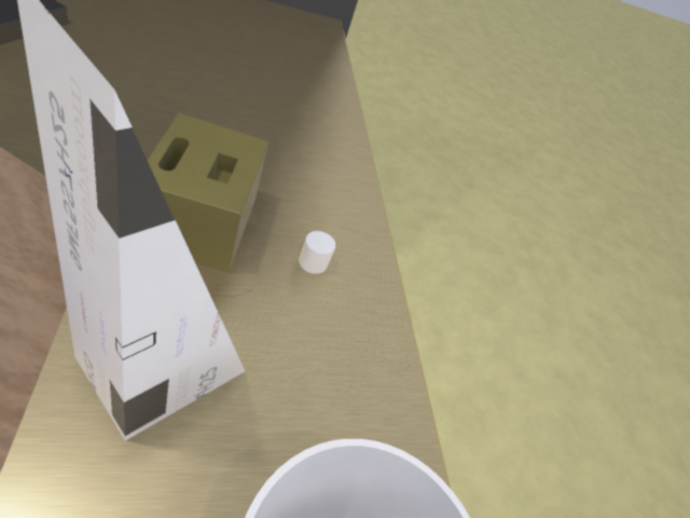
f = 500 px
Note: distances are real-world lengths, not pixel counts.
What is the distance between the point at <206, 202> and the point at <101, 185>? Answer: 129 mm
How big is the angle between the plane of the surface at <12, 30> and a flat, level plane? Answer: 90°
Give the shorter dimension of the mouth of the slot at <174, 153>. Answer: 8 mm
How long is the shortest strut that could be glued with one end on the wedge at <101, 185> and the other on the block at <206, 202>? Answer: 25 mm
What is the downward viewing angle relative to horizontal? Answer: 45°
